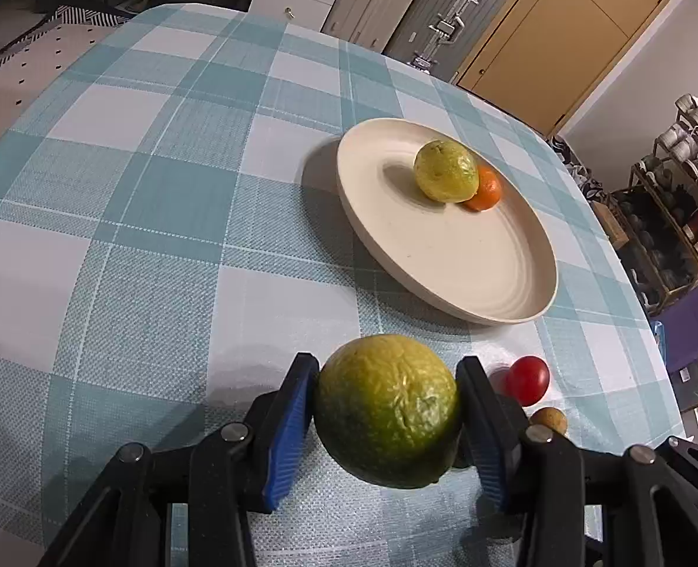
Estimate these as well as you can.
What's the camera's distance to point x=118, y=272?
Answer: 153 mm.
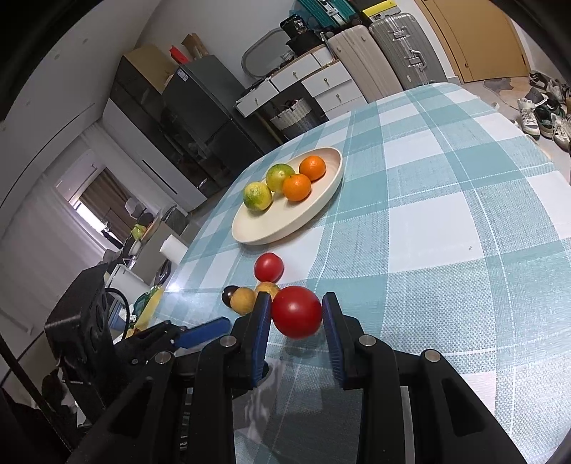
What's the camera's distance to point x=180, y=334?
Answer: 177 mm.
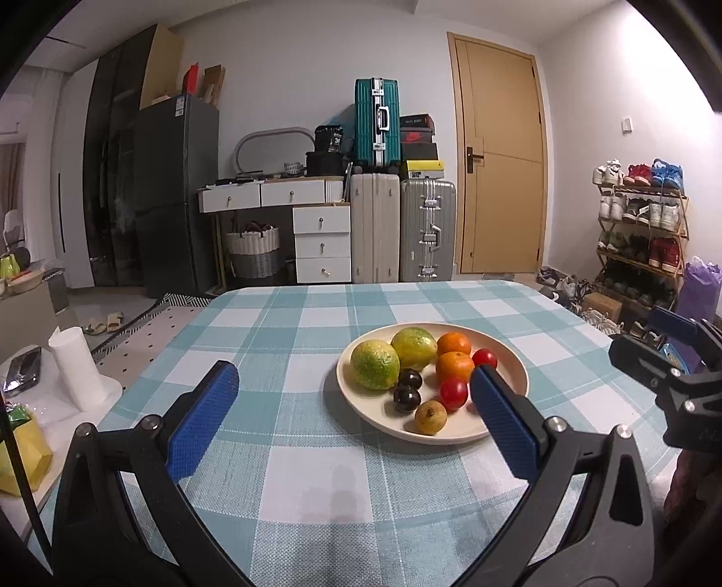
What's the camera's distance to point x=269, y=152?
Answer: 1821 mm.
